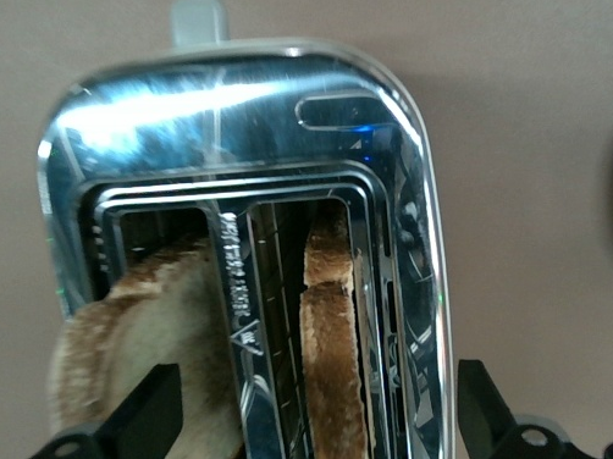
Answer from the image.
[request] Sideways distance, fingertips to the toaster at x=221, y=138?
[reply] left 3.5 centimetres
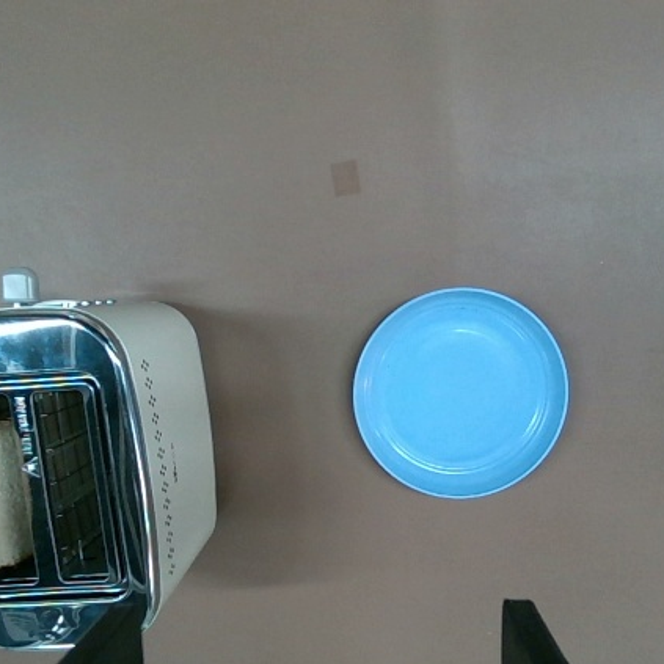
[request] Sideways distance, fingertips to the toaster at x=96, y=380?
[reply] left 17.0 centimetres
